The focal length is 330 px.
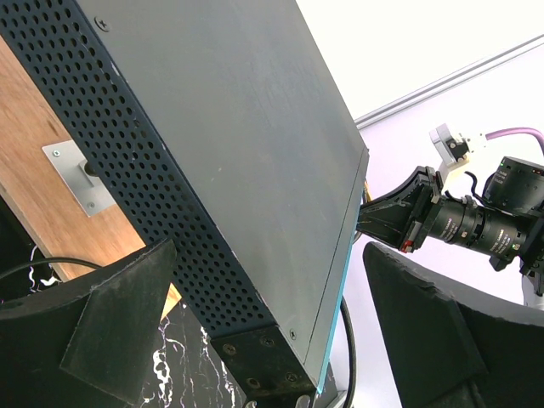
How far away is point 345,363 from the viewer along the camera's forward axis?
37.10 inches

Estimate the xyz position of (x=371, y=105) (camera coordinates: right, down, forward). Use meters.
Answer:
(0.296, -0.304, 0.993)

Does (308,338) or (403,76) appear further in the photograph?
(403,76)

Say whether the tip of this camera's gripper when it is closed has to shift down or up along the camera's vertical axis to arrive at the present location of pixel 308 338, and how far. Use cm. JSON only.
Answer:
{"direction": "down", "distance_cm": 4.9}

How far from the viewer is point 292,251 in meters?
0.190

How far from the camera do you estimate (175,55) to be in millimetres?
159

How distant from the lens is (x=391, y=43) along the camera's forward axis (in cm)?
91.4

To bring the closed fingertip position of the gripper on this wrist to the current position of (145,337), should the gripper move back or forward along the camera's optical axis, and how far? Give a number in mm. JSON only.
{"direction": "back", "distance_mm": 33}

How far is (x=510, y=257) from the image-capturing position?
15.53 inches

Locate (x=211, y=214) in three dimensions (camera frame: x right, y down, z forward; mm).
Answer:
(-26, 3, 141)

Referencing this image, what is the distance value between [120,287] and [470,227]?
1.342 feet

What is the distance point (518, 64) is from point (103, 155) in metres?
1.073

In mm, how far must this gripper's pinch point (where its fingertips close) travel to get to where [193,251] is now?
34

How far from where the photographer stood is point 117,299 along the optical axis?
0.095 m

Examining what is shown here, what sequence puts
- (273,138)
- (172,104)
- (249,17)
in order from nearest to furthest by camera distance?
1. (172,104)
2. (273,138)
3. (249,17)

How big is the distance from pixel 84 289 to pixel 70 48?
9.6cm

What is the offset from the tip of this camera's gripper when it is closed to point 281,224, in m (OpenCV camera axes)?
(0.007, -0.009, 0.042)

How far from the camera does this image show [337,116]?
0.438 m

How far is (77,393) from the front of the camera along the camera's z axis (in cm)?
7.8

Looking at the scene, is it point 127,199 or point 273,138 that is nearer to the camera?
point 127,199

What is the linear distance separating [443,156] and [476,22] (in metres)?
0.715

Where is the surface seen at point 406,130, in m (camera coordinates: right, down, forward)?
(0.389, -0.223, 0.962)

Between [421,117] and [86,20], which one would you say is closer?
[86,20]

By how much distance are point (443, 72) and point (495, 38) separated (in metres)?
0.139

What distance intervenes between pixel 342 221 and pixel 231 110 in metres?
0.151

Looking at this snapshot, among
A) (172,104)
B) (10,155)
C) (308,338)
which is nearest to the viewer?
(172,104)

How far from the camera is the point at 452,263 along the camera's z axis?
860mm
